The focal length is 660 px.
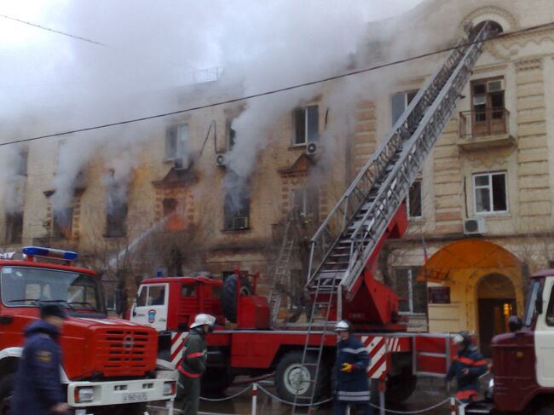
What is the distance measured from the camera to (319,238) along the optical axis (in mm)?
12586

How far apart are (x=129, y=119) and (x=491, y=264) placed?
12518mm

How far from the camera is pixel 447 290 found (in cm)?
1972

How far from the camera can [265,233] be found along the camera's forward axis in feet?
74.8

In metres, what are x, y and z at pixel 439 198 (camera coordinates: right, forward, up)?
(5.01, 20.23, 0.29)

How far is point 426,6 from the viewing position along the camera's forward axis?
20781mm

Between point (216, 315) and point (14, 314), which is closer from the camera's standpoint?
point (14, 314)

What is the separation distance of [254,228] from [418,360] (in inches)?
495

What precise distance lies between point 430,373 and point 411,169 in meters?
4.49

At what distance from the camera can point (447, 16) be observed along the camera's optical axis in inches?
810

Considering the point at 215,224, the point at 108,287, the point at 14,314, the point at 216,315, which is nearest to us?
the point at 14,314

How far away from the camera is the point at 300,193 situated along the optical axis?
72.6 feet

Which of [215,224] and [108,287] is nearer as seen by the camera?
[108,287]

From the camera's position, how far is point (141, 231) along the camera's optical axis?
23203 millimetres

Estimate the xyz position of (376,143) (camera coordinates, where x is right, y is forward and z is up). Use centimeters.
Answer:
(323, 2133, 208)

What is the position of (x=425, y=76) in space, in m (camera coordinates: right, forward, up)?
(4.70, 20.69, 4.14)

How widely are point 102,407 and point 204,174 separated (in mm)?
16474

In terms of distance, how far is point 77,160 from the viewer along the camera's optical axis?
1008 inches

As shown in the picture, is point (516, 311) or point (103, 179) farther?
point (103, 179)

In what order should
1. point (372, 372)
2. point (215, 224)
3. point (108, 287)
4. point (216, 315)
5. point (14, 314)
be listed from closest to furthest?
point (14, 314), point (372, 372), point (216, 315), point (108, 287), point (215, 224)

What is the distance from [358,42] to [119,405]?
15286 mm

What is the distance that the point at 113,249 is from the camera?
22.7 meters

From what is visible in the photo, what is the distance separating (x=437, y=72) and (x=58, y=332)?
1368 cm
